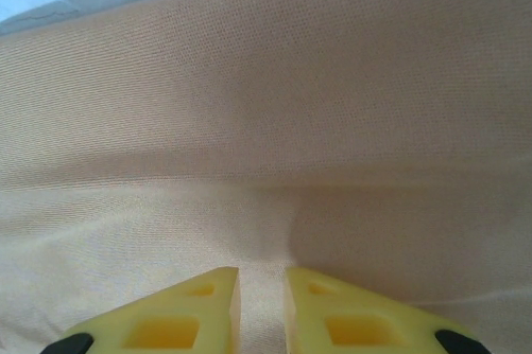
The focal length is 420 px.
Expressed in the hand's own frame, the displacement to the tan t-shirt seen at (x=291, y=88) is one centimetre to the right, five centimetres up and zero centimetres forward.
